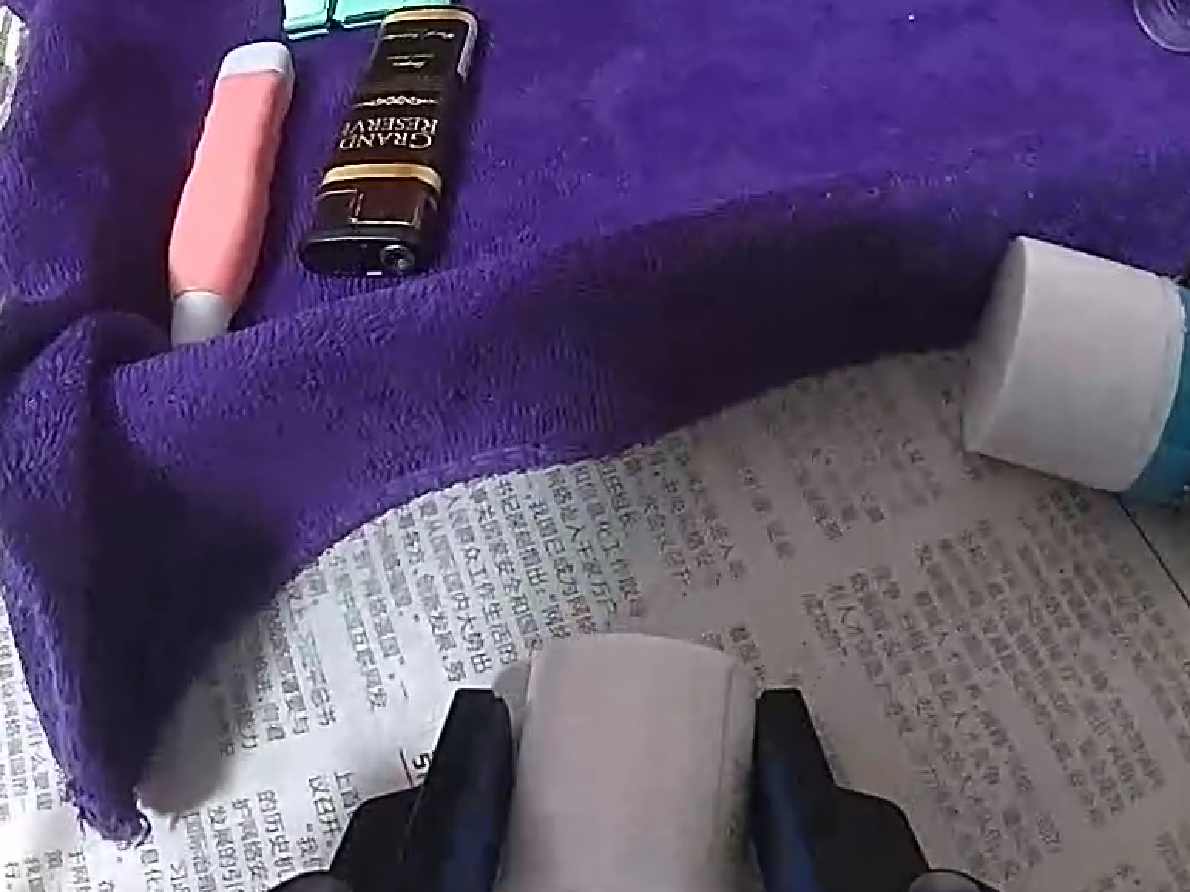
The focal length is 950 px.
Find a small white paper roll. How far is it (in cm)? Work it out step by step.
Position in the image: (636, 732)
Endpoints: (516, 779), (746, 783)
Span in the image = sqrt((746 - 516)^2 + (783 - 779)^2) = 230 px
True span ≈ 2.7 cm
Depth = focal length * true span / span in the image = 950 * 2.7 / 230 = 11.2 cm
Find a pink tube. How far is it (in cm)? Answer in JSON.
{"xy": [216, 238], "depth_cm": 15.4}
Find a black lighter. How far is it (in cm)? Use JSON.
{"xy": [378, 196], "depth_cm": 16.0}
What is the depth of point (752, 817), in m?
0.108
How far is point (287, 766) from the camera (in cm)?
12.4
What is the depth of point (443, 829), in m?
0.090
